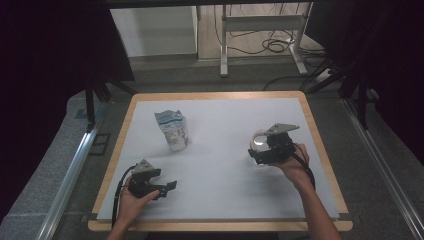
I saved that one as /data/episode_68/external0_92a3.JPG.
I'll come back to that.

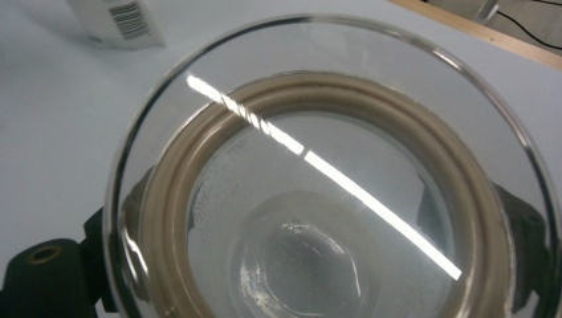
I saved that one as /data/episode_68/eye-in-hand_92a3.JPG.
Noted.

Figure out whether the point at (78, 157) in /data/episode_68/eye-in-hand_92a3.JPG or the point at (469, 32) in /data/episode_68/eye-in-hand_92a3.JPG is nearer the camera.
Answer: The point at (78, 157) in /data/episode_68/eye-in-hand_92a3.JPG
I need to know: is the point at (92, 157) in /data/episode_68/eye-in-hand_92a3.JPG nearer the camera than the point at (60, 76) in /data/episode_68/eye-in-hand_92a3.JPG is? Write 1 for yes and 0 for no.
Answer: 1
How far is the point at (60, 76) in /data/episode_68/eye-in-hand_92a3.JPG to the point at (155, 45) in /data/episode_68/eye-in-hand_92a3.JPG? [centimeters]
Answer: 9 centimeters
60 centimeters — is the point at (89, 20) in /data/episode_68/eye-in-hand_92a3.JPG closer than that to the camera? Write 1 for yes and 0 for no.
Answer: 1
